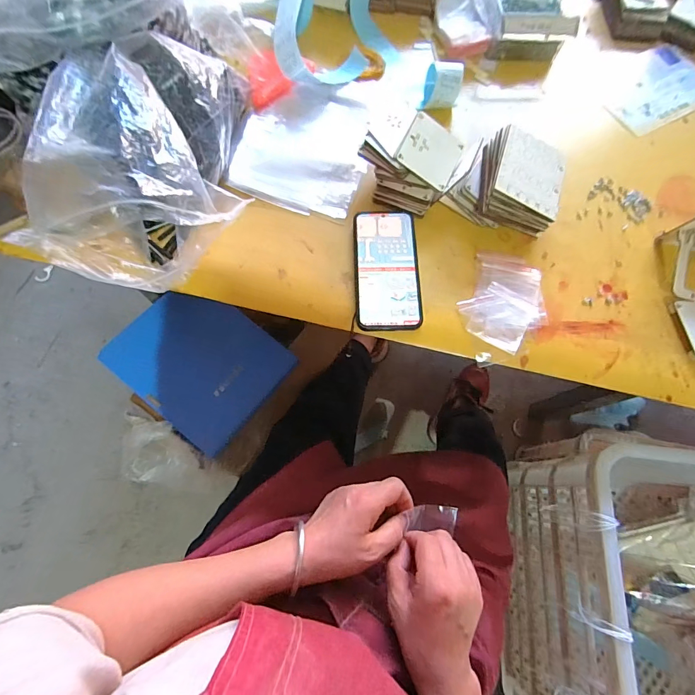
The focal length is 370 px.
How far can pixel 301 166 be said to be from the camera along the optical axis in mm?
515

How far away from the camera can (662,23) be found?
2.095ft

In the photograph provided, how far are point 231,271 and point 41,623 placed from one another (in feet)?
1.159

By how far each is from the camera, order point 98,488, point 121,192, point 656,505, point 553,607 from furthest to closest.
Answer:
point 98,488, point 656,505, point 553,607, point 121,192

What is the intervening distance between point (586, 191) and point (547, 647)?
2.158 feet

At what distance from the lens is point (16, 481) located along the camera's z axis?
3.303 ft

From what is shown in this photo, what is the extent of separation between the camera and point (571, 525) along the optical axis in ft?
1.691

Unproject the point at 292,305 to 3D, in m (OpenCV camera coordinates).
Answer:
(-0.067, -0.051, 0.451)

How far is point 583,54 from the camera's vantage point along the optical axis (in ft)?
2.136

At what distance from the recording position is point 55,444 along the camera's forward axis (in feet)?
3.476

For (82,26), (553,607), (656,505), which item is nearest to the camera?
(82,26)

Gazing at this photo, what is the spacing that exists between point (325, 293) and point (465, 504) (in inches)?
14.40

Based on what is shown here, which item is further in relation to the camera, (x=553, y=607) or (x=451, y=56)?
(x=451, y=56)

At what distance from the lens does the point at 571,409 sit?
1.092 metres

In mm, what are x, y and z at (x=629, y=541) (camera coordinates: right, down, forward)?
(531, 366, 697)

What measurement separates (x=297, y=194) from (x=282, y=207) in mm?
33

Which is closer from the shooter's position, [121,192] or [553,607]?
[121,192]

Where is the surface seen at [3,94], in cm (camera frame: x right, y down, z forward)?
(-44.3, -32.6, 47.6)

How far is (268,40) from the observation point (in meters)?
0.553

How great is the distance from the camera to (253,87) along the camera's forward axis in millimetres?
545

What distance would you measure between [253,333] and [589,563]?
66.9 cm

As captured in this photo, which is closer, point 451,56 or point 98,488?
point 451,56

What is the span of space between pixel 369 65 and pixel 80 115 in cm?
42.3
